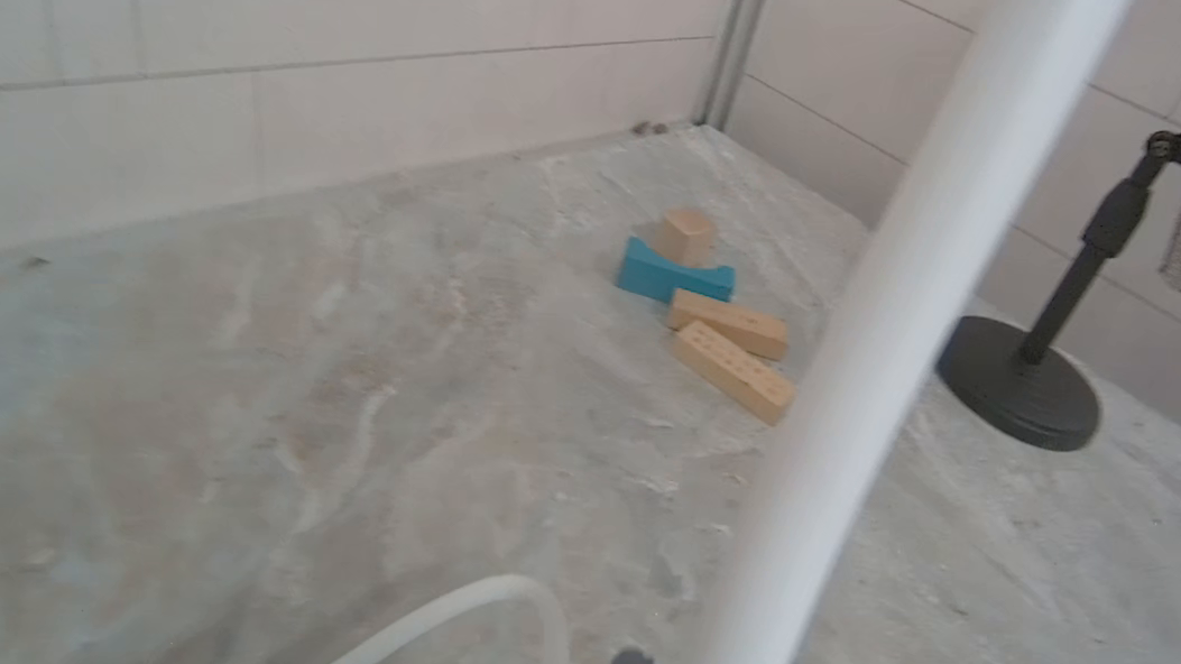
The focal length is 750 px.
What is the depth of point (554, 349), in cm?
41.4
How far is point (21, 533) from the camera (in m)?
0.265
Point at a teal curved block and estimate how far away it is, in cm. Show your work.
Position in the image: (651, 275)
Edge pixels: (624, 260), (731, 293)
Size in the image = sqrt((731 - 624)^2 + (293 - 260)^2) = 112 px
Physical size: about 7.1 cm
Distance = focal length * physical size / size in the image = 750 * 7.1 / 112 = 47.5 cm
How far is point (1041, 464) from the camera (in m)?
0.455
